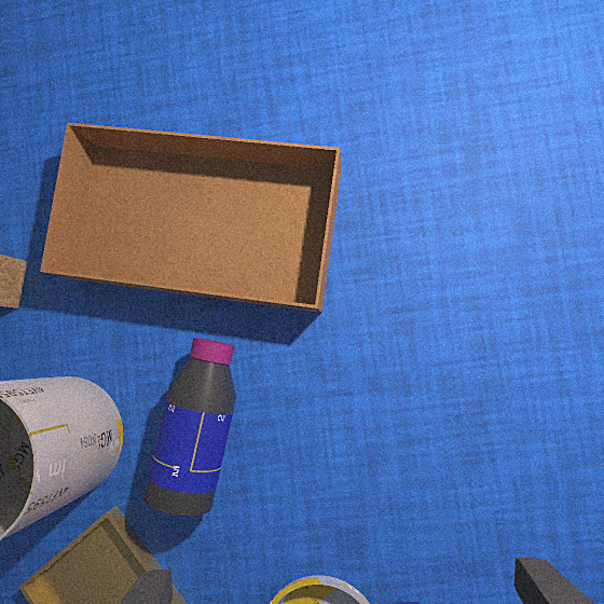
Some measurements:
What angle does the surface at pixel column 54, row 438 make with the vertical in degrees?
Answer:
0 degrees
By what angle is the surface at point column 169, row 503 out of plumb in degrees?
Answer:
86 degrees
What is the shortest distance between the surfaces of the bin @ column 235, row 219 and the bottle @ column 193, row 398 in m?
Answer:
0.031 m
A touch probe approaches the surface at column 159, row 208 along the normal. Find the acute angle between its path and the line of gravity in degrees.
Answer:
0 degrees
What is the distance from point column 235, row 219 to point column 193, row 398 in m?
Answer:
0.142 m
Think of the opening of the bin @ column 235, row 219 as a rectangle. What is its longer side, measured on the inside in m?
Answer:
0.199 m
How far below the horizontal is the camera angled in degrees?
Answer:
82 degrees
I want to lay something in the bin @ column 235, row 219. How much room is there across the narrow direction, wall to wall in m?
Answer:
0.108 m
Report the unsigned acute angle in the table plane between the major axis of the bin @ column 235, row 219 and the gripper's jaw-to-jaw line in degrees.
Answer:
9 degrees
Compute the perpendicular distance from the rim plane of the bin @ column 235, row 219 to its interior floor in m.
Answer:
0.039 m
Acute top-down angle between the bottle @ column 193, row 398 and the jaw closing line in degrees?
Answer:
77 degrees
